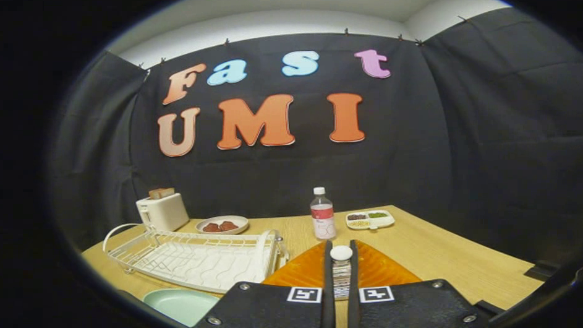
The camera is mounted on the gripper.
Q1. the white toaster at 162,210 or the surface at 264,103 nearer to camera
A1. Comparing how far the white toaster at 162,210 and the surface at 264,103 are from the camera, the nearer is the white toaster at 162,210.

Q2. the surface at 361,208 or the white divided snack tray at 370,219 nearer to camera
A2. Comparing how far the surface at 361,208 and the white divided snack tray at 370,219 are from the camera, the nearer is the white divided snack tray at 370,219.

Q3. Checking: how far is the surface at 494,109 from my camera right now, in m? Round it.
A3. The camera is separated from the surface at 494,109 by 0.49 m.

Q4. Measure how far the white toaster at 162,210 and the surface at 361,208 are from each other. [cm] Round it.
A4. The segment joining the white toaster at 162,210 and the surface at 361,208 has a length of 80 cm.

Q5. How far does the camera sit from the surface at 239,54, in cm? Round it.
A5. Along the camera's viewing axis, the surface at 239,54 is 86 cm out.

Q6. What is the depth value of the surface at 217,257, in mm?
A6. The surface at 217,257 appears at a camera distance of 452 mm.

